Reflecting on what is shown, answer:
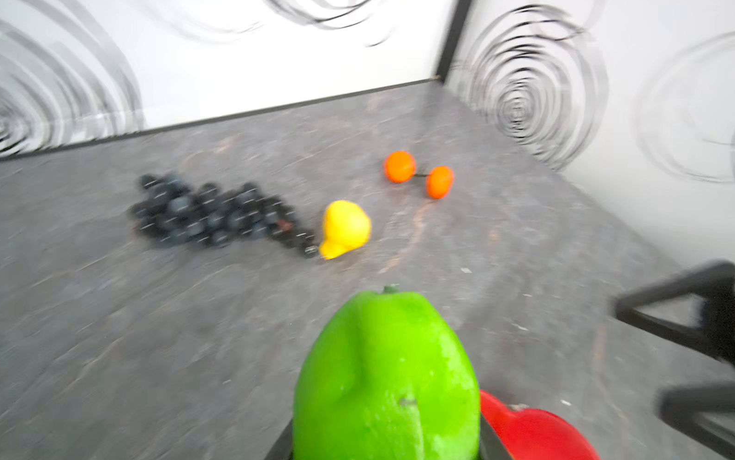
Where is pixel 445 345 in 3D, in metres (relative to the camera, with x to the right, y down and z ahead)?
(0.020, 0.027, 0.075)

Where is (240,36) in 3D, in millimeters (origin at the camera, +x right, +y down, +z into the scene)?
(-184, -263, 479)

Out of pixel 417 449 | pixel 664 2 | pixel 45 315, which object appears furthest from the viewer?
pixel 664 2

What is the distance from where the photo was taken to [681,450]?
28.0cm

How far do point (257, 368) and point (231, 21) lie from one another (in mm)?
441

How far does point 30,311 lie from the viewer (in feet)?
0.917

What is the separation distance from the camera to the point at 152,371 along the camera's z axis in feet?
0.862

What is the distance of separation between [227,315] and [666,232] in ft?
2.287

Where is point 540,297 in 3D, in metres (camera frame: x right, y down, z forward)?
(0.221, 0.081, 0.375)

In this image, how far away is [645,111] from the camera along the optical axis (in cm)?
48.8

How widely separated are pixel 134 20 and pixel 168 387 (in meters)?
0.405

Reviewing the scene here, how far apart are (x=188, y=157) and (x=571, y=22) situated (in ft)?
2.155

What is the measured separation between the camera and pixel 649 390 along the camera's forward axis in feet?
1.035

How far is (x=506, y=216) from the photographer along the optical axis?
1.516 ft

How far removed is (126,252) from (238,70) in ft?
1.018

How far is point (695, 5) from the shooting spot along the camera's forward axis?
41.4 cm

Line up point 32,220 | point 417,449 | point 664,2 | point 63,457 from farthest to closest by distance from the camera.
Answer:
1. point 664,2
2. point 32,220
3. point 63,457
4. point 417,449

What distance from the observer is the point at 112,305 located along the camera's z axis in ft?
0.958

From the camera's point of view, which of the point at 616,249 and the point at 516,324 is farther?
the point at 616,249

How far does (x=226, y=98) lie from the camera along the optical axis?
0.517 meters

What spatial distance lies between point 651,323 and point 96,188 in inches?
21.66

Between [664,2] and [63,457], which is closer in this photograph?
[63,457]
